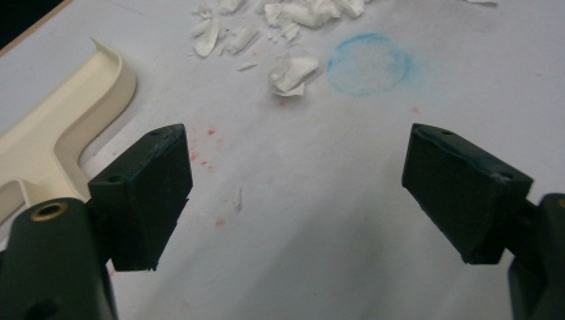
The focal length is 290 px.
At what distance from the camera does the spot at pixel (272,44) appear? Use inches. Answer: The camera is 7.8 inches from the spot at pixel (272,44).
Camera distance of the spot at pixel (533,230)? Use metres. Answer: The depth is 0.061 metres.
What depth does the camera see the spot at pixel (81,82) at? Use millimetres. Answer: Roughly 244 millimetres.
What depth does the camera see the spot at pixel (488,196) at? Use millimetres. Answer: It's 67 millimetres away.
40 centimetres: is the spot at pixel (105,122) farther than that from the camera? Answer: no
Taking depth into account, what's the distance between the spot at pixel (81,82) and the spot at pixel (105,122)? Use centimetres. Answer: roughly 7.4 centimetres
